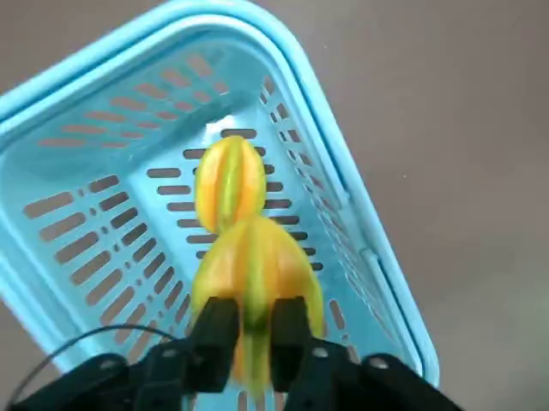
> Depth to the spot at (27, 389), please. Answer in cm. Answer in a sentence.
Seen from the camera, the spot at (27, 389) lies at a depth of 42.4 centimeters.
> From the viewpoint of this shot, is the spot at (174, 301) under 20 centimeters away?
no
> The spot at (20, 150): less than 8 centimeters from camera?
no
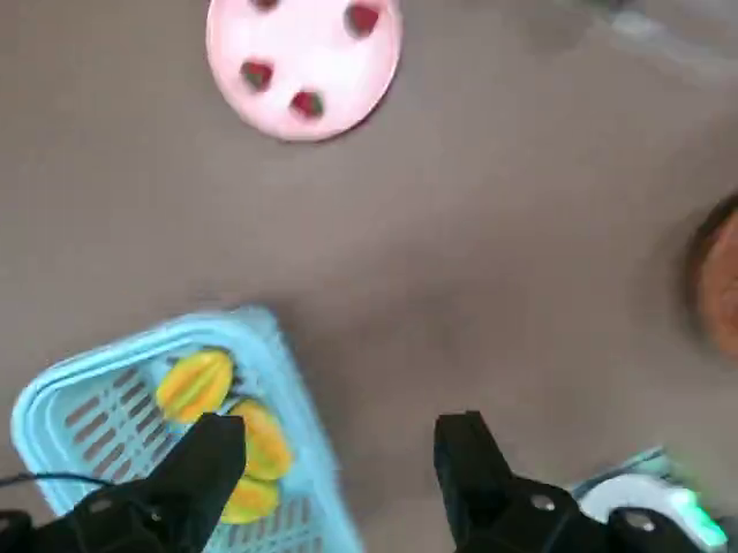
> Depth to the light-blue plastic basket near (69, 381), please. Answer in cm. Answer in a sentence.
Seen from the camera, the light-blue plastic basket near (69, 381) lies at a depth of 36.7 centimeters.
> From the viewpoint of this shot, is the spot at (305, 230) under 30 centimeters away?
no
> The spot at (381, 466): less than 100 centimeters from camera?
yes
